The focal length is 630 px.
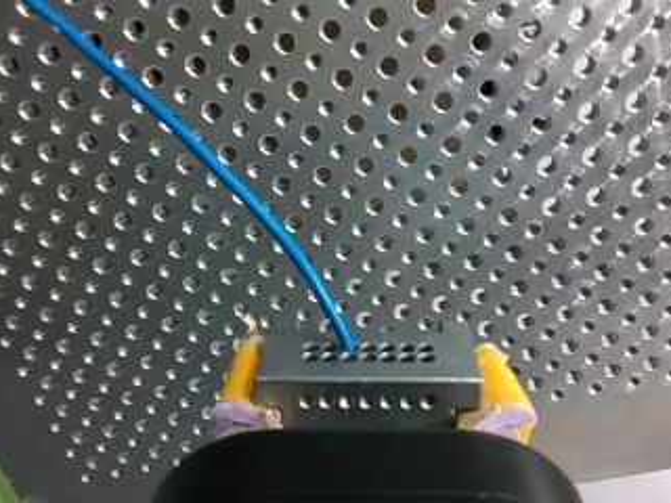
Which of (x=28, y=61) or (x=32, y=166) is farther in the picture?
(x=32, y=166)

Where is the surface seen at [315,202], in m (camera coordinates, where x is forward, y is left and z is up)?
(0.301, 0.009, 0.023)

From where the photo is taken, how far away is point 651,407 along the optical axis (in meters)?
0.338

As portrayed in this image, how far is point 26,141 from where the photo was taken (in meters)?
0.299

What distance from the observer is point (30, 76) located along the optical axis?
0.285m

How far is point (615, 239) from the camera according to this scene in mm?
298

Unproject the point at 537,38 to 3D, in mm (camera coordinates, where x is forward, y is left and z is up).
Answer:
(263, -84, 88)

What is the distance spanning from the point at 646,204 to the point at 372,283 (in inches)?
5.30

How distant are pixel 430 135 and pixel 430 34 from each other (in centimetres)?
4.2

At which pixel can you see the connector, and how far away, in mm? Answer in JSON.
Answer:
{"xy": [365, 367], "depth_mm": 119}

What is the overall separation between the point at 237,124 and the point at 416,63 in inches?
3.31

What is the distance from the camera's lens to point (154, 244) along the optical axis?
0.316 metres

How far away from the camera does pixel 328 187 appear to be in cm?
29.7

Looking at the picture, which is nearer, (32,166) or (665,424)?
(32,166)

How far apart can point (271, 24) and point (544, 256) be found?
0.541 feet

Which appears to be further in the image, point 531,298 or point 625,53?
point 531,298

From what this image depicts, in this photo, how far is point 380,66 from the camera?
0.275 m

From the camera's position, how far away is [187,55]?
10.89 inches
